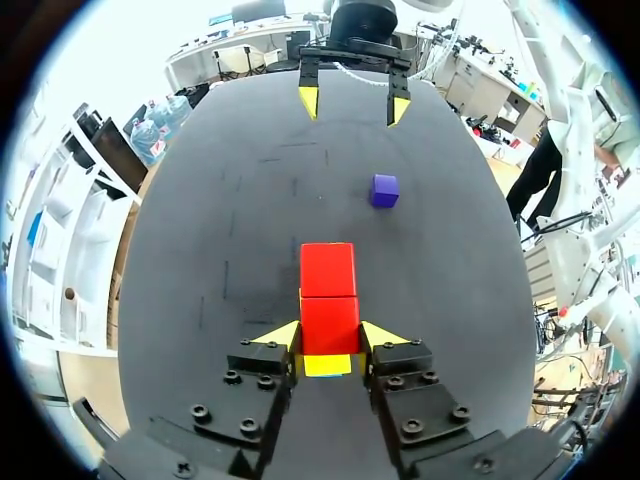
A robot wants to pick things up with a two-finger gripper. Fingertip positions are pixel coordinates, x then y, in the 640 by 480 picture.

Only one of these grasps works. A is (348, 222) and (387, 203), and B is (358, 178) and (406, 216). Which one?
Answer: B

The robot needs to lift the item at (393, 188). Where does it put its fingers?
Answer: [[362, 193], [400, 197]]

